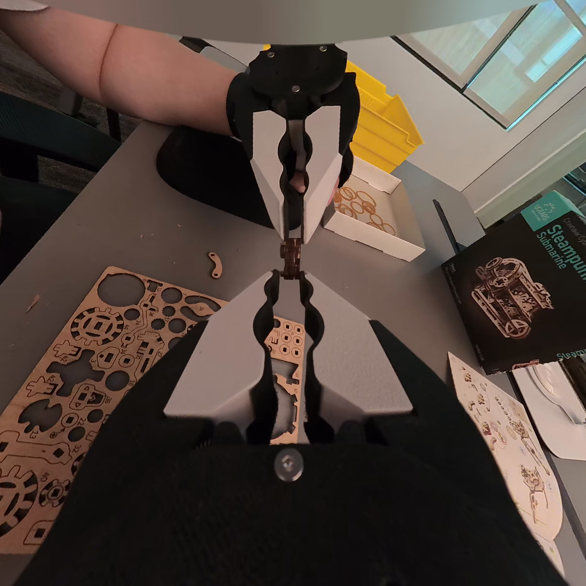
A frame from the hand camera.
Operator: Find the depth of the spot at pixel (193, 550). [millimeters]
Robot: approx. 40 millimeters
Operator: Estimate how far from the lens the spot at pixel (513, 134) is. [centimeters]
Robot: approx. 255.6 centimeters
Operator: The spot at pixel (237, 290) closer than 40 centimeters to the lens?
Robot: yes
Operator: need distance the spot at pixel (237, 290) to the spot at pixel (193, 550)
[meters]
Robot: approx. 0.214 meters
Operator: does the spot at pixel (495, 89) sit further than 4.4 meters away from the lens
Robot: no
